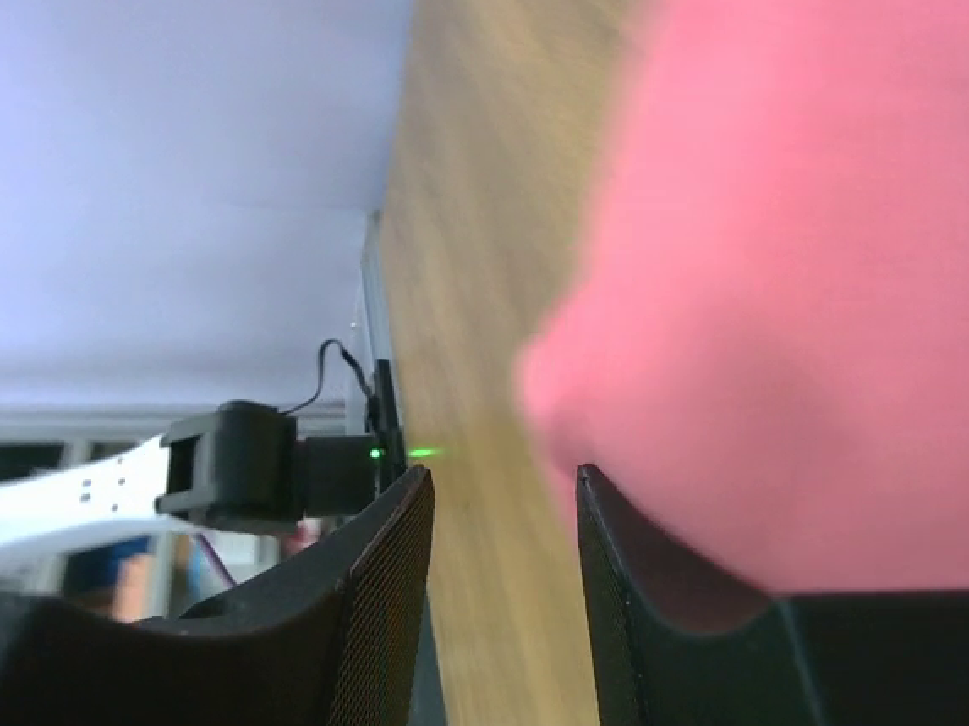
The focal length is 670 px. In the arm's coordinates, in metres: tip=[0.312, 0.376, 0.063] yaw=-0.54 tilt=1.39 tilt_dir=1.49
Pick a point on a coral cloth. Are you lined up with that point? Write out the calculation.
Coral cloth: pixel (829, 234)
Where the gripper would land if lowered straight down: (651, 480)
Gap right in the picture ≈ 0.064 m
Gap up in the picture ≈ 0.036 m
Picture right, in the arm's axes = (cos(yaw), sin(yaw)) = (cos(-0.54), sin(-0.54)) = (0.858, -0.514)
Picture up, in the arm's axes = (-sin(yaw), cos(yaw)) = (0.514, 0.858)
Move = gap right × picture right + gap up × picture up = 0.064 × (0.858, -0.514) + 0.036 × (0.514, 0.858) = (0.073, -0.002) m
Target = tip + move = (0.312, 0.376) + (0.073, -0.002) = (0.385, 0.374) m
Distance to move = √(0.073² + (-0.002)²) = 0.073 m
Lined up (within 0.02 m)? 0.073 ≥ 0.02, so no
